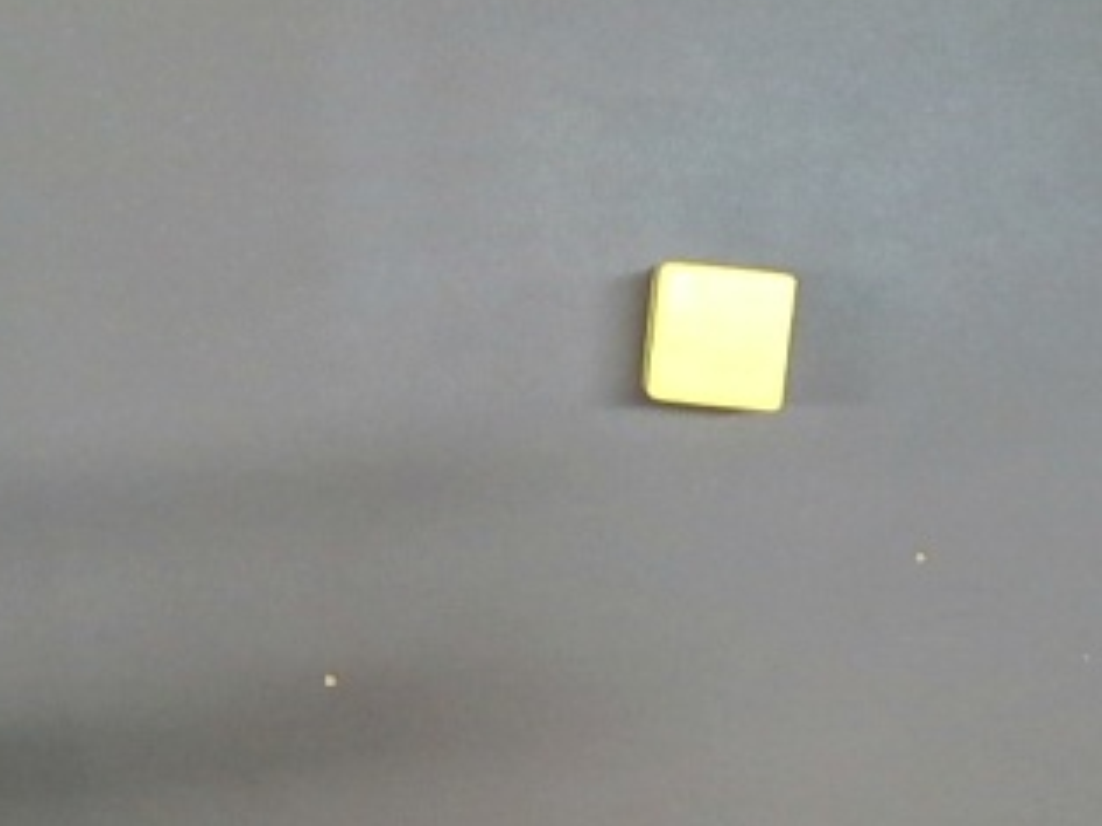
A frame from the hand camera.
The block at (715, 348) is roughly 5.0 centimeters across.
